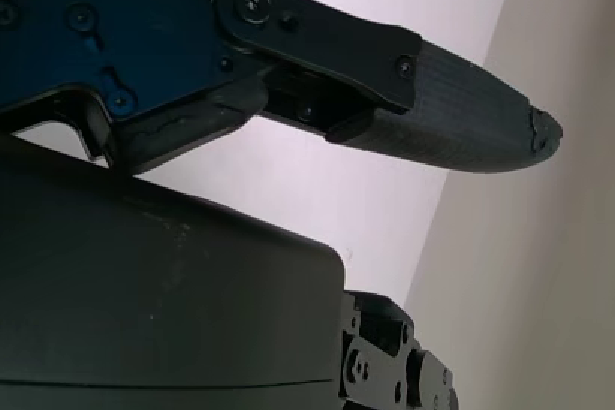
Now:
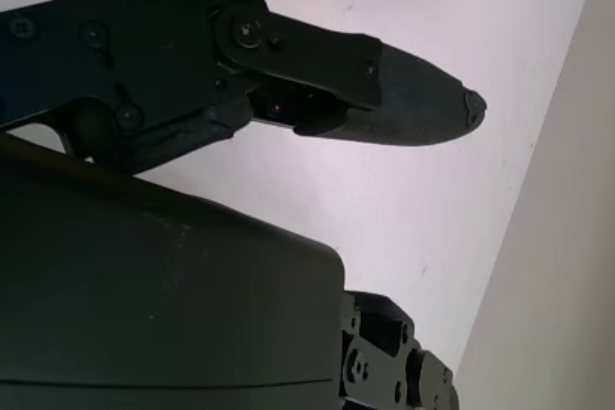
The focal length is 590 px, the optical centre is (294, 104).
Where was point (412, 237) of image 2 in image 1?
[337, 221]
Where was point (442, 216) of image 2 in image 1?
[367, 202]
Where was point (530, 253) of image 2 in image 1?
[456, 240]
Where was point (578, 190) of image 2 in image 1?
[500, 180]
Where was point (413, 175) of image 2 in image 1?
[337, 162]
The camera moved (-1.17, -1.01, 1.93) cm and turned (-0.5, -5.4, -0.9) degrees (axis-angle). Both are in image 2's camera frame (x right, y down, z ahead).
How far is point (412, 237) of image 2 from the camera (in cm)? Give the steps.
In image 1: (337, 221)
Lens distortion: small
Corrected for the turn = (337, 221) rotated by (0.5, 5.4, 0.9) degrees = (392, 218)
Shift in x = 392 - 412 = -20 px
Pixels from centre = 392 - 294 = 98 px
Depth = (focal length * move right - pixels from centre * move ahead) / shift = (590 * (-1.17) - 98 * 1.93) / (-20) = (-690.3 - 189.14) / (-20) = -879.44 / (-20) = 44.0 cm
